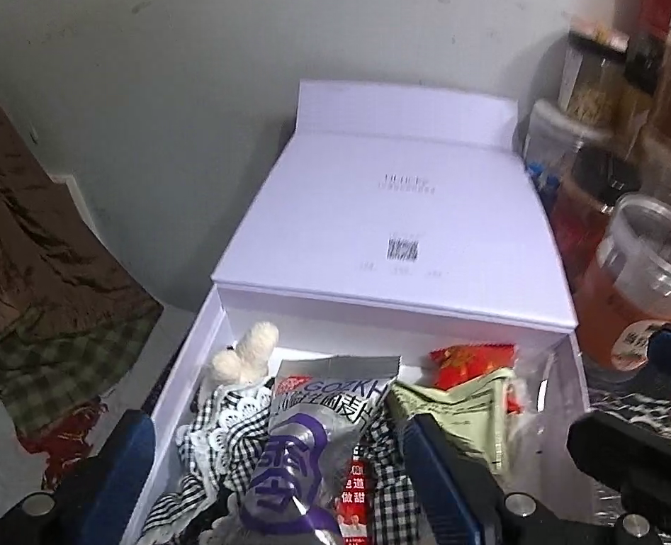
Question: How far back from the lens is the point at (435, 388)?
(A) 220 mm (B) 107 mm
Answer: (A) 220 mm

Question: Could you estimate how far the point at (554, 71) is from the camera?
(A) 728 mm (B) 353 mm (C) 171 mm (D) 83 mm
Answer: (B) 353 mm

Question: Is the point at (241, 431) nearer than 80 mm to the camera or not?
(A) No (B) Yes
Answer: (A) No

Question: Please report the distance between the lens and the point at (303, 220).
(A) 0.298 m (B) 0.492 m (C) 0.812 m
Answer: (A) 0.298 m

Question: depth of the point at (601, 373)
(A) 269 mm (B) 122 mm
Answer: (A) 269 mm

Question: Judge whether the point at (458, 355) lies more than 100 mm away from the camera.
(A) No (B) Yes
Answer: (B) Yes

